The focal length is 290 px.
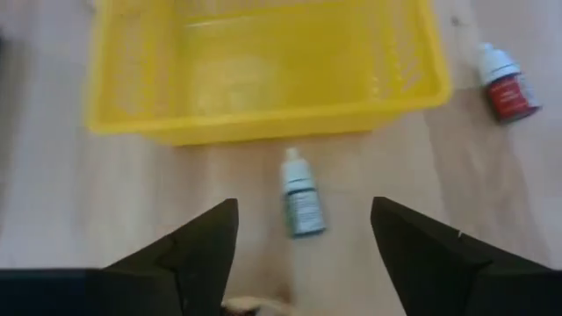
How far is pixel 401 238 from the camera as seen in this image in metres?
0.085

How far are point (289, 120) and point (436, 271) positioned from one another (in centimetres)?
8.2

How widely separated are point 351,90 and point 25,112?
0.216 meters

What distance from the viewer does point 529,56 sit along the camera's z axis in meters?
0.178

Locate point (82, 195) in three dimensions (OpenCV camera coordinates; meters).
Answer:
(-0.123, 0.021, 0.172)

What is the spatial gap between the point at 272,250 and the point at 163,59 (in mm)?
132

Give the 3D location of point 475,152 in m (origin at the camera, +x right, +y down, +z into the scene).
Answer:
(0.112, -0.005, 0.164)

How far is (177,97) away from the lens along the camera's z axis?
0.598 ft

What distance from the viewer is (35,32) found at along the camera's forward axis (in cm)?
20.6

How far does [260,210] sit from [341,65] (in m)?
0.105

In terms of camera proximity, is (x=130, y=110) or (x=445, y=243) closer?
(x=445, y=243)

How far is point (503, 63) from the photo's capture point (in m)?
0.159

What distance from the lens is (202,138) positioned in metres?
0.151

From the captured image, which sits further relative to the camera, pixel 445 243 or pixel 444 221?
pixel 444 221

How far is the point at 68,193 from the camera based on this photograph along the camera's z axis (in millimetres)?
173

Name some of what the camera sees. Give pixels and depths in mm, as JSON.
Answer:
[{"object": "small dropper bottle", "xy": [302, 195], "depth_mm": 158}, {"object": "red label", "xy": [507, 86], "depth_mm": 156}]

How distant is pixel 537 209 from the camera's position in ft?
0.506

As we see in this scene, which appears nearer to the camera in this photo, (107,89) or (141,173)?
(107,89)
